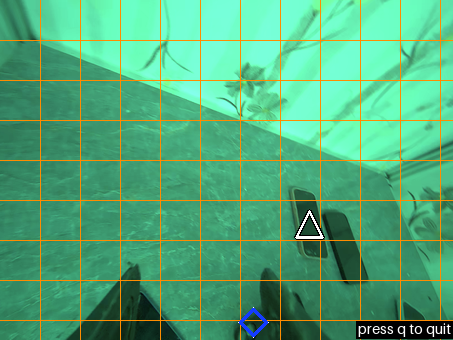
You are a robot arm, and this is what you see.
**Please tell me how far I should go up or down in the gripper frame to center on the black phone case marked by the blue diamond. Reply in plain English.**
Should be 26.8 centimeters down.

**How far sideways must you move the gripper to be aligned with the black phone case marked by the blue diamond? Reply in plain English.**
Close to 8.9 centimeters right.

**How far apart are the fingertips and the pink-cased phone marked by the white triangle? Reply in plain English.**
roughly 43.5 centimeters

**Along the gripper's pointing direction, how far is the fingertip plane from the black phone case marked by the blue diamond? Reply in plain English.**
Approx. 11.2 centimeters.

